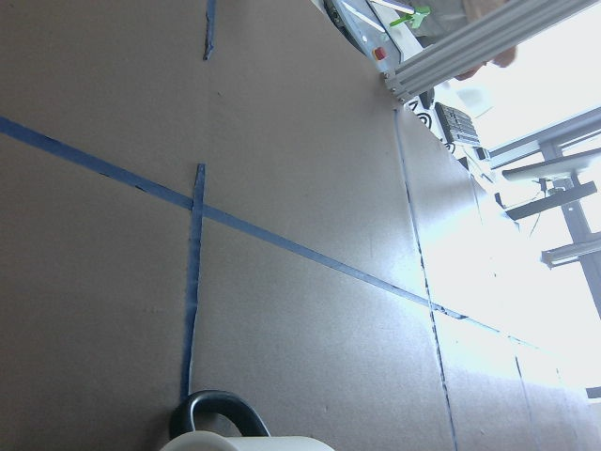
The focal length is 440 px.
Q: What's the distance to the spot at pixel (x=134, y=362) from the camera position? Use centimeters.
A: 25.2
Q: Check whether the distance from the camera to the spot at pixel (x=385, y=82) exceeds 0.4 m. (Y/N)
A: Y
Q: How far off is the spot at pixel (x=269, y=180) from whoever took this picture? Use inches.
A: 15.9
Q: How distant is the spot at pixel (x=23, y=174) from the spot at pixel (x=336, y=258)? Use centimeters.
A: 29.3
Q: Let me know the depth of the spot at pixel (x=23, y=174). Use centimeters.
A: 23.8
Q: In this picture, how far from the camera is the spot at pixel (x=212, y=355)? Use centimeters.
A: 29.5
